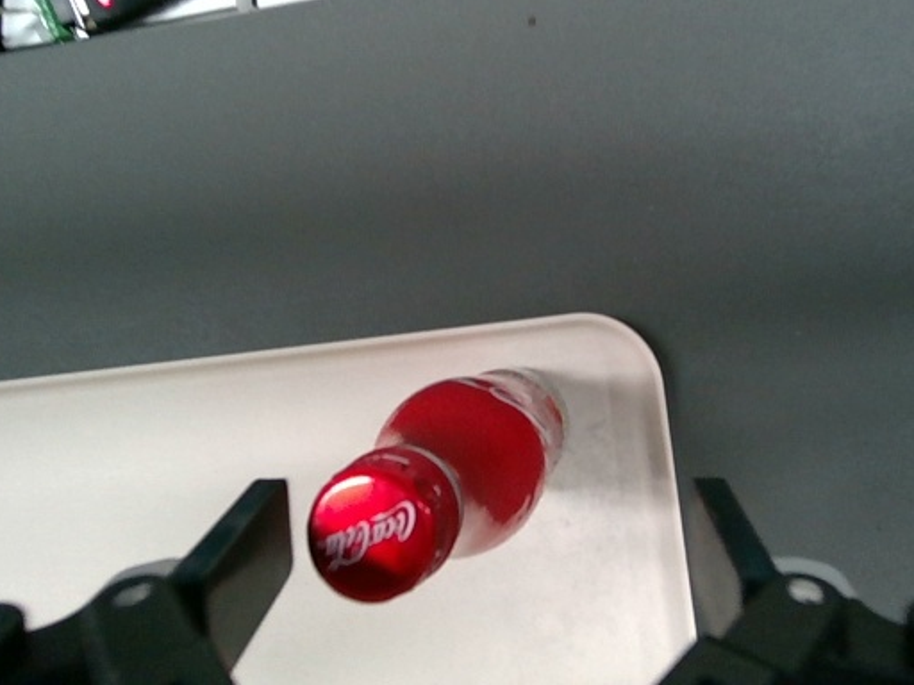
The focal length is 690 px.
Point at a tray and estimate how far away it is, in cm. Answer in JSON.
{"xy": [86, 475], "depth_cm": 33.2}
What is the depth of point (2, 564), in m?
0.331
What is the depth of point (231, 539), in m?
0.114
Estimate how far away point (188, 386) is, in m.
0.333
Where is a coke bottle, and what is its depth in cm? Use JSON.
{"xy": [448, 484], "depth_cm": 15.6}
